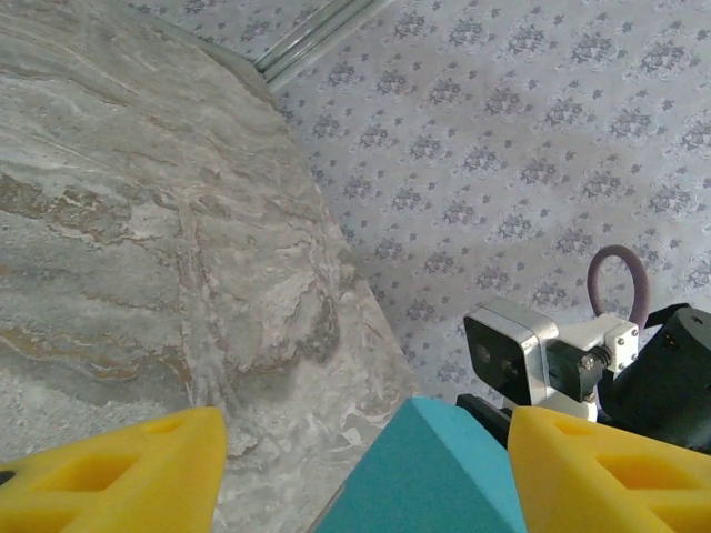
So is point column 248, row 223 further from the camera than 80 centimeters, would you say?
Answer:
No
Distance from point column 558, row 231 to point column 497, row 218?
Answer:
9.0 centimeters
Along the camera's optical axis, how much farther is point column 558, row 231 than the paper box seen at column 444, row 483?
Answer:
48.7 centimeters
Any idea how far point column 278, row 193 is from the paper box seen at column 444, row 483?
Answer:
45.8 centimeters
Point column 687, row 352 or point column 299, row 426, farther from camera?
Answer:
Point column 299, row 426
